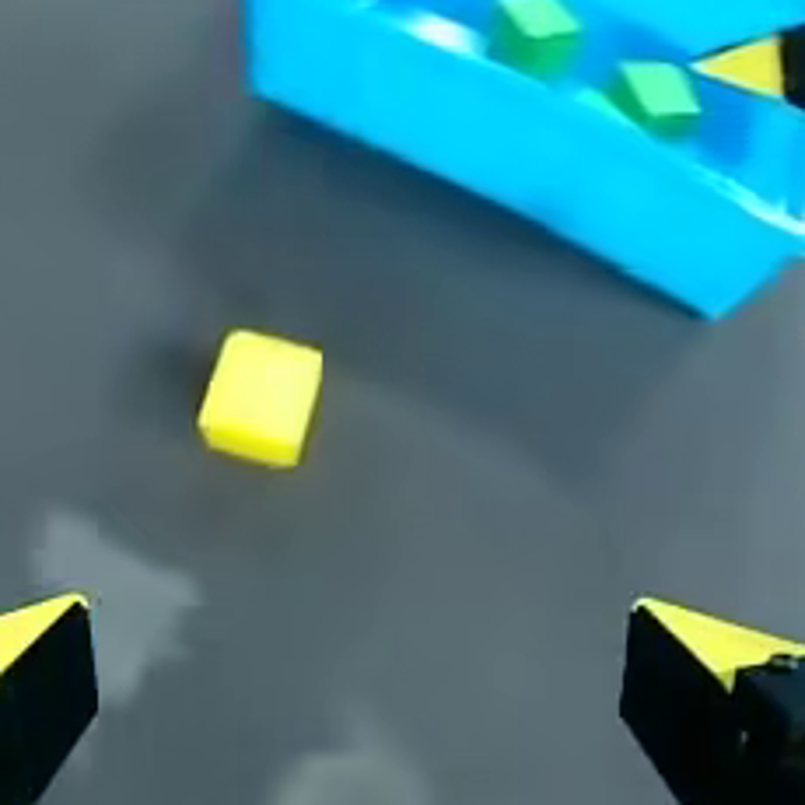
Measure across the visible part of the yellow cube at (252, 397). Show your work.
Real span ≈ 3.3 cm
Opposite edges: (207, 386), (312, 412)
Span in the image = √((312 − 207)² + (412 − 386)²) = 108 px
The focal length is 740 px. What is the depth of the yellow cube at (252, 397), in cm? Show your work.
Distance from the camera = focal length × real span ÷ span in the image = 740 × 3.3 ÷ 108 = 22.6 cm
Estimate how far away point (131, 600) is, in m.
0.22
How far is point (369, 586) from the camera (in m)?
0.23
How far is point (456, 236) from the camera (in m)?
0.29
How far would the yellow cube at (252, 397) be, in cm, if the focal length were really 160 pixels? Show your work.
Distance from the camera = focal length × real span ÷ span in the image = 160 × 3.3 ÷ 108 = 4.9 cm
